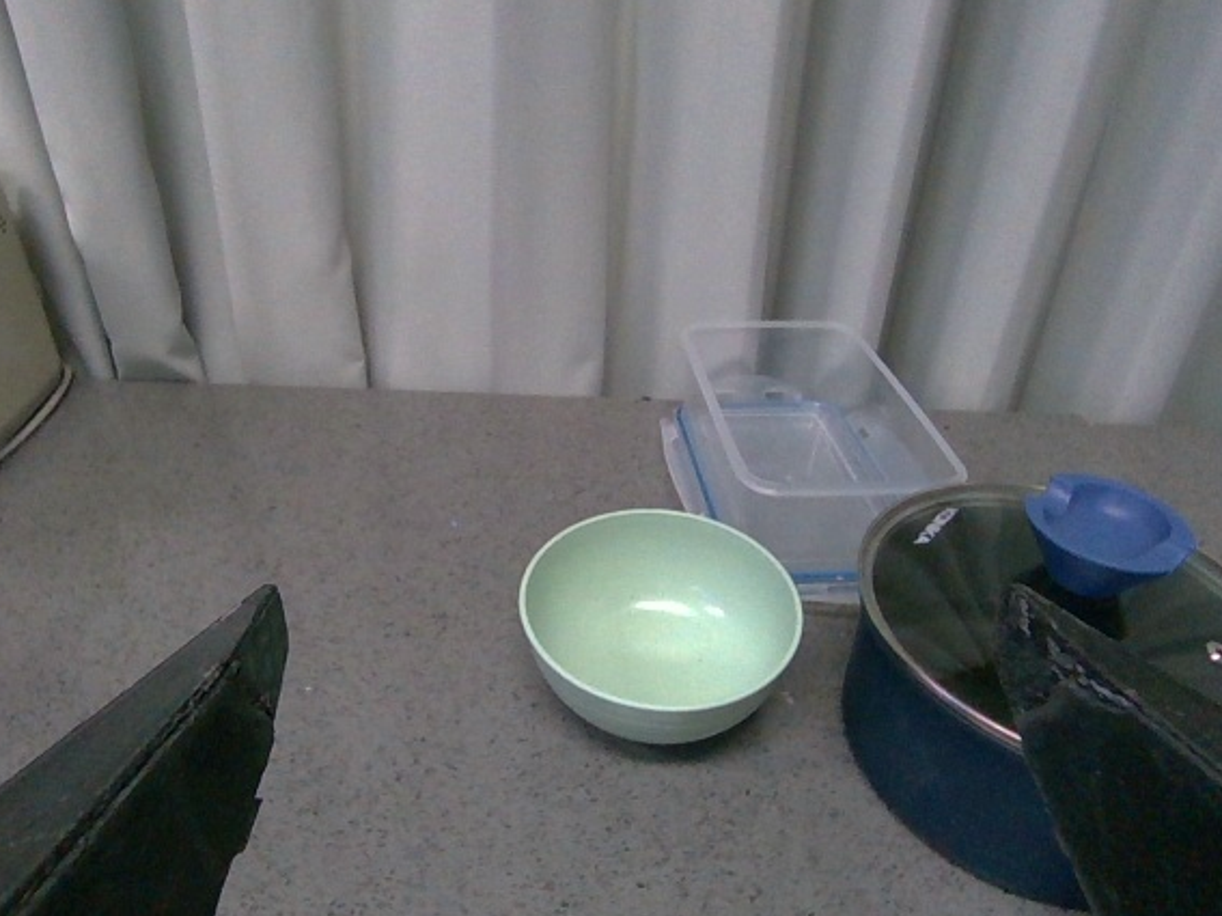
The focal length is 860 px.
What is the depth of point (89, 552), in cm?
54.1
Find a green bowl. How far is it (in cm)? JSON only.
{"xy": [660, 613], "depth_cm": 47.4}
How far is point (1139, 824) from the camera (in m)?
0.079
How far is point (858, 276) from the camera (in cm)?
65.6
